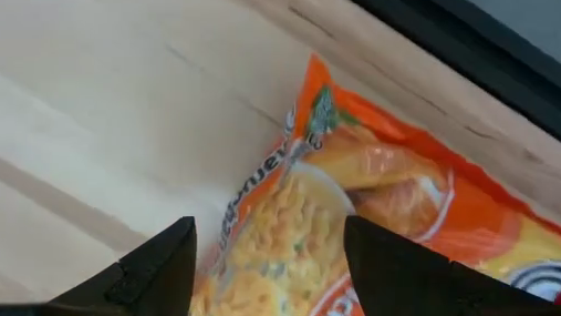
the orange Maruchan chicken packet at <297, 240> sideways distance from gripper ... Right by 0.010 m
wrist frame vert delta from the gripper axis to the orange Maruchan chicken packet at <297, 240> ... Down by 0.010 m
